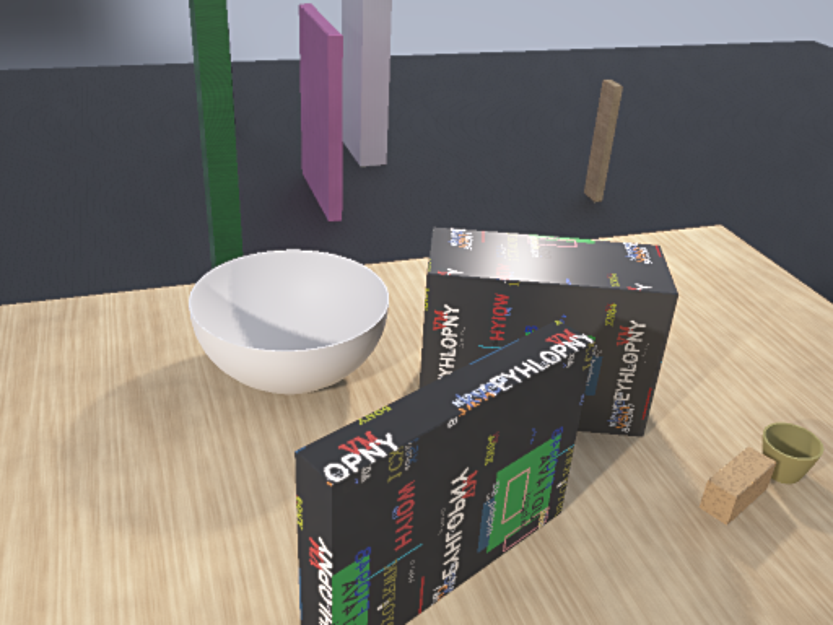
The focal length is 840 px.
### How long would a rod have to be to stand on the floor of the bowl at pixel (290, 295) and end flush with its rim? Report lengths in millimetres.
79 mm

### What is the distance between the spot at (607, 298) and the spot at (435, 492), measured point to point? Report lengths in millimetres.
235 mm

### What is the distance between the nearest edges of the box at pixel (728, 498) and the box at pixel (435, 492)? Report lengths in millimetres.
108 mm

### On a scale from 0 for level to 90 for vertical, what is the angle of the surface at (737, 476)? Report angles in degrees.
0 degrees

